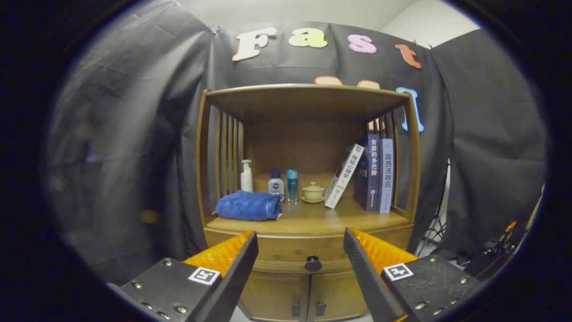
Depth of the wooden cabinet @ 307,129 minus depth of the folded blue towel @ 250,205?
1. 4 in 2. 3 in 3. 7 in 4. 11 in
4
